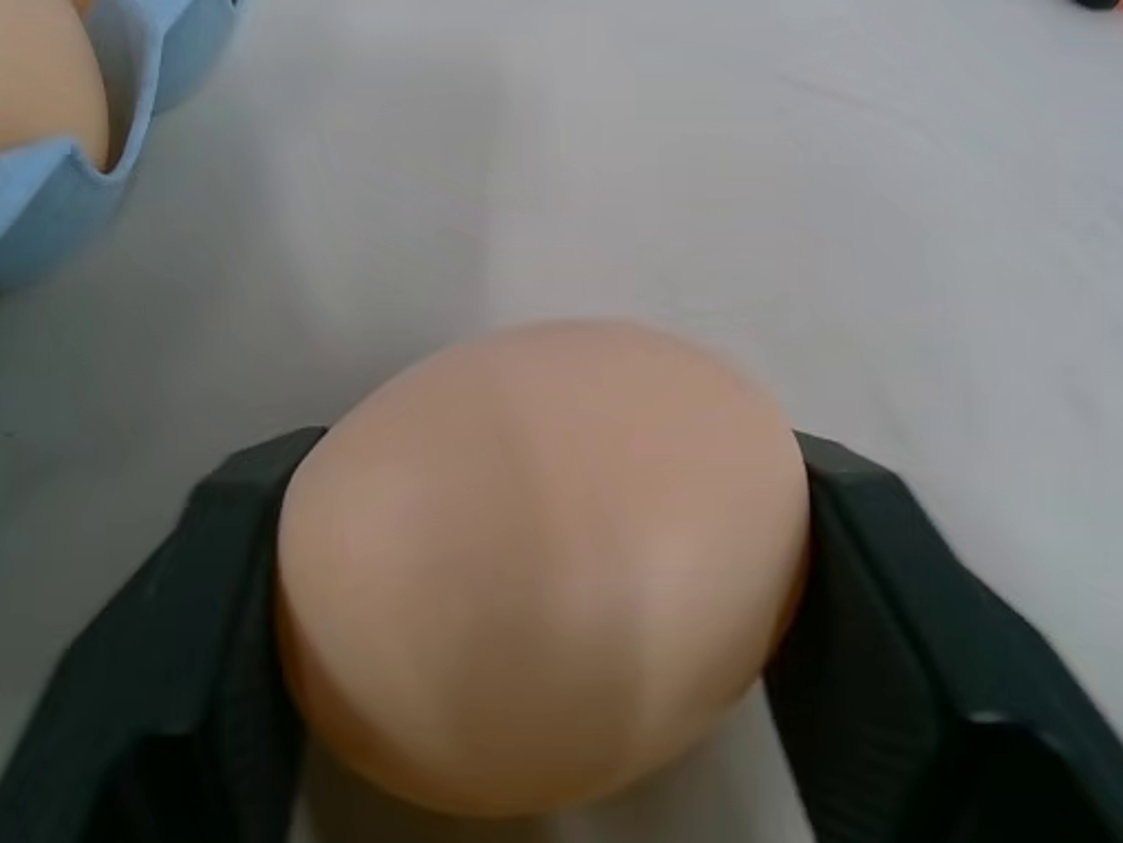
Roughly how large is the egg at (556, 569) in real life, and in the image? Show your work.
Real span ≈ 4.3 cm
Opposite edges: (281, 569), (801, 569)
Span in the image = 801 - 281 = 520 px
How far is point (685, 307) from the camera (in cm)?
13.0
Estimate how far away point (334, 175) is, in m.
0.142
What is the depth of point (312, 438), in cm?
8.8
